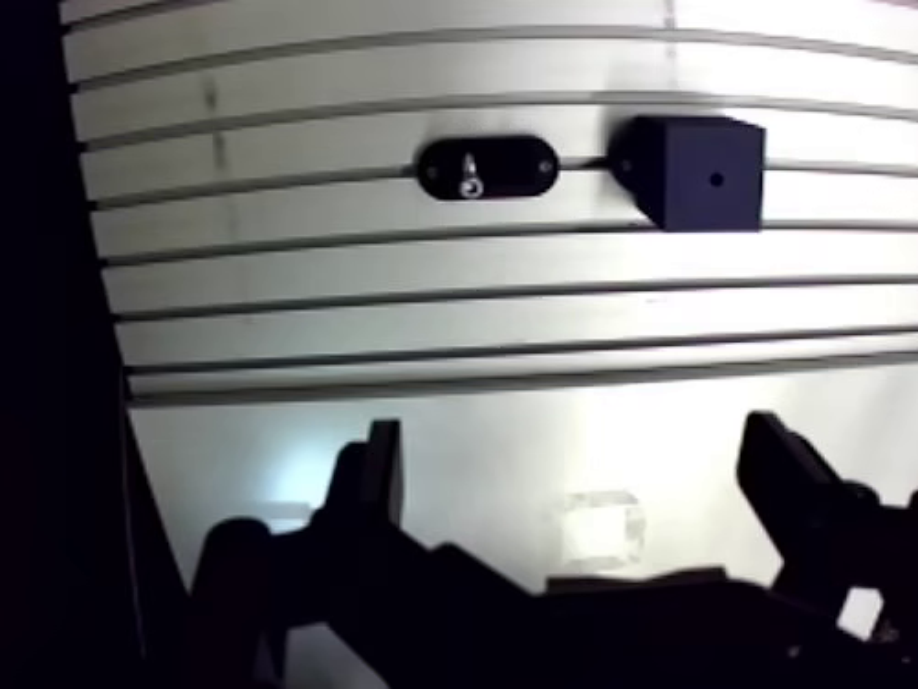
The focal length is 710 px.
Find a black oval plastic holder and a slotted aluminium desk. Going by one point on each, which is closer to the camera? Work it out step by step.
Black oval plastic holder: pixel (488, 169), depth: about 49.4 cm
Slotted aluminium desk: pixel (411, 349), depth: about 57.3 cm
Compare the depths: 49.4 < 57.3
Closer: black oval plastic holder
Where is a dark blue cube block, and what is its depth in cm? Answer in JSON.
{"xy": [697, 169], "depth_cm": 44.1}
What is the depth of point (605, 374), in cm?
58.0
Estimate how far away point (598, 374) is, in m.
0.580
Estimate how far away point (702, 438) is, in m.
0.598
